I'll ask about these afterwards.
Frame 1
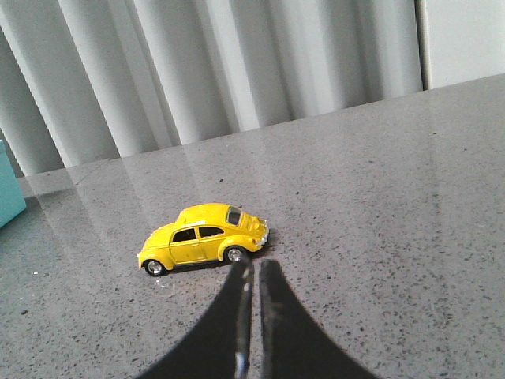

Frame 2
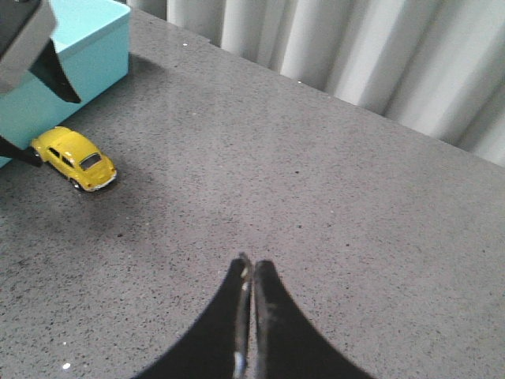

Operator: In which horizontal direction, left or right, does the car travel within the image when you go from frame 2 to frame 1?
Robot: right
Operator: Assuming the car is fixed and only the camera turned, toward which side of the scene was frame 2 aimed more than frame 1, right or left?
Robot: right
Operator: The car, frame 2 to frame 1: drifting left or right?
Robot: right
